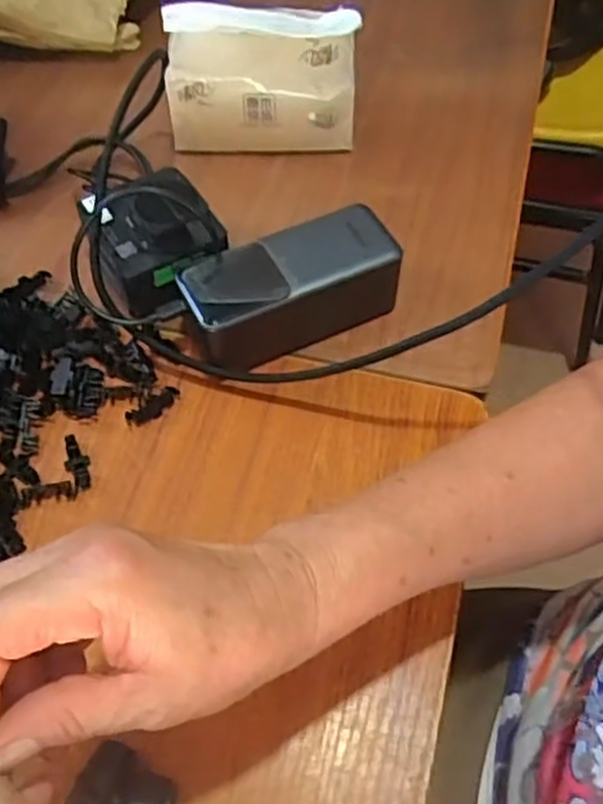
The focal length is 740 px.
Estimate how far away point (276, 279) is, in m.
0.424
